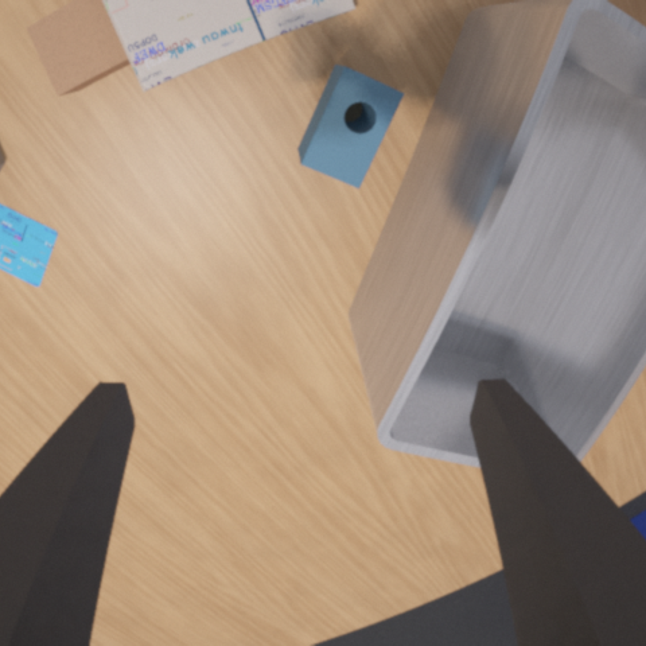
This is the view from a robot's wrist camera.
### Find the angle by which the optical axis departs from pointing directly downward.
29 degrees

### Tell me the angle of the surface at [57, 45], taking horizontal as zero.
0 degrees

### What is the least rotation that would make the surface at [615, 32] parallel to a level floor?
90 degrees

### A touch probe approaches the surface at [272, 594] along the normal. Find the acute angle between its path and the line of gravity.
0 degrees

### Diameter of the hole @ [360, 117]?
2.0 centimeters

